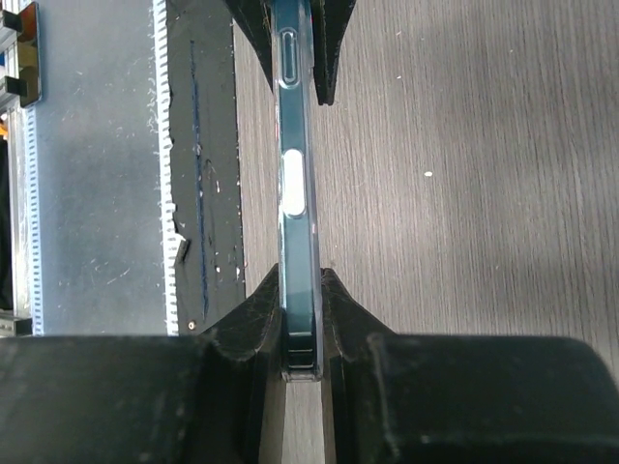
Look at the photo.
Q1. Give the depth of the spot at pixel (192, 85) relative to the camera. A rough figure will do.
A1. 0.42 meters

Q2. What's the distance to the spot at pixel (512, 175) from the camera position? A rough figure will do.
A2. 0.25 meters

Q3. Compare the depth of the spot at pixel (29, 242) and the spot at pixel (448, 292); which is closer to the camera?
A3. The spot at pixel (448, 292)

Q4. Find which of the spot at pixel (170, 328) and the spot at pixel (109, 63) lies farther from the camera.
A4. The spot at pixel (109, 63)

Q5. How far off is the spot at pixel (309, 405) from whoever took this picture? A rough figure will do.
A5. 0.34 meters

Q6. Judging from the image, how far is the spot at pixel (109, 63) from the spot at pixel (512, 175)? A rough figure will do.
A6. 0.52 meters

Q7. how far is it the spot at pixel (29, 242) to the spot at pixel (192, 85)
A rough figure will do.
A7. 0.47 meters

